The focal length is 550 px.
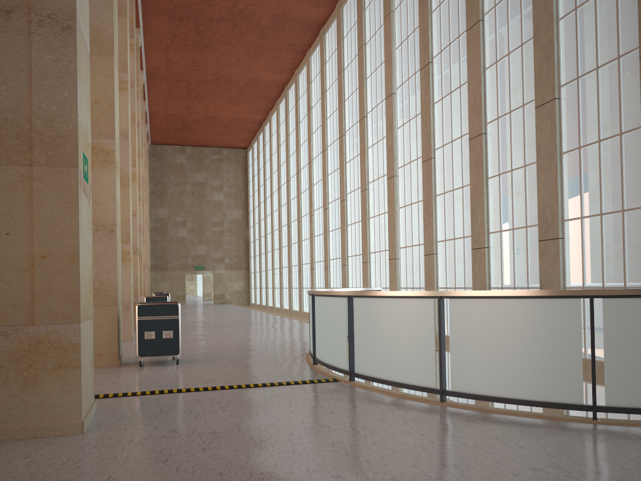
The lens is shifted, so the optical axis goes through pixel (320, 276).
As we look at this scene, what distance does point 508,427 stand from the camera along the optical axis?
7.20 metres

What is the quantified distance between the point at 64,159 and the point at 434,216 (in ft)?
48.9

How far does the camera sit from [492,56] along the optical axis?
16696mm

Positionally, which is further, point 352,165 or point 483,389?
point 352,165

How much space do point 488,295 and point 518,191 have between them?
27.8 ft

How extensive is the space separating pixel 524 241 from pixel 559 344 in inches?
326

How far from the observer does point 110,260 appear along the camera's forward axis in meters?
13.6

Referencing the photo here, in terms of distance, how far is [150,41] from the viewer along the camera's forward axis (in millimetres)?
34688

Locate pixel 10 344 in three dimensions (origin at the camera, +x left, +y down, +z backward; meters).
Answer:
(3.97, 0.86, -7.09)

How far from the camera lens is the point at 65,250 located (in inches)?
287

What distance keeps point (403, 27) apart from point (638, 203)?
47.2ft

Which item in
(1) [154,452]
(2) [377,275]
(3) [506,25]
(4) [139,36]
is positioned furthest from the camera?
(4) [139,36]

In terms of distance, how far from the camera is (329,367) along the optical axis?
1165cm

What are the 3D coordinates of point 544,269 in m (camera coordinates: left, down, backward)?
(-5.80, -0.19, -14.36)

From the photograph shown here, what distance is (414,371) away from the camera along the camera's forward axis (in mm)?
9169

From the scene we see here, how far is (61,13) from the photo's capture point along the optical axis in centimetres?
734

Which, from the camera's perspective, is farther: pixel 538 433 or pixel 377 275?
pixel 377 275

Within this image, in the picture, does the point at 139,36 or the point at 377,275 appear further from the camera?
the point at 139,36

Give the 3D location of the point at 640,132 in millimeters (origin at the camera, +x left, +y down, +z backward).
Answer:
(-6705, -3022, -11599)

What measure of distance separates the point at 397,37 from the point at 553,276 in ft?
45.6

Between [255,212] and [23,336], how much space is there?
51.7 meters

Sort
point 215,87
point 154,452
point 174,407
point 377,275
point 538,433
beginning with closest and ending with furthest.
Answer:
point 154,452
point 538,433
point 174,407
point 377,275
point 215,87

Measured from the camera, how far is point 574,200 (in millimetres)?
13480
